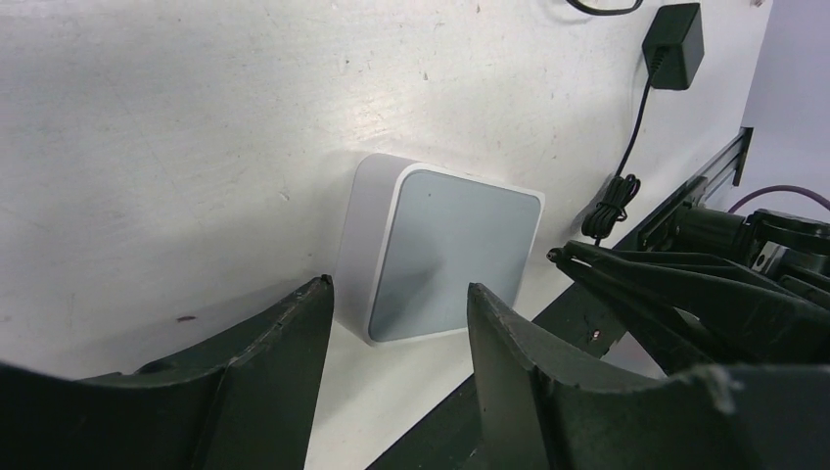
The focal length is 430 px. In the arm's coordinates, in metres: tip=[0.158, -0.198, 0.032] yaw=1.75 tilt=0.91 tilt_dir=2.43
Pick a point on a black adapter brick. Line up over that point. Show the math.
Black adapter brick: pixel (672, 44)
Where the gripper would land: (397, 288)
Gap right in the picture ~ 0.249 m
Gap up in the picture ~ 0.093 m
Picture right, in the arm's axes = (cos(yaw), sin(yaw)) = (cos(1.75), sin(1.75)) = (-0.178, 0.984)
Picture up, in the arm's axes = (-sin(yaw), cos(yaw)) = (-0.984, -0.178)
Move = gap right * picture right + gap up * picture up = 0.249 * (-0.178, 0.984) + 0.093 * (-0.984, -0.178) = (-0.136, 0.228) m
Target = tip + move = (0.158, -0.198) + (-0.136, 0.228) = (0.022, 0.030) m
Length of the move = sqrt((-0.136)**2 + 0.228**2) = 0.265 m
Lined up already (within 0.02 m)? 0.265 >= 0.02, so no
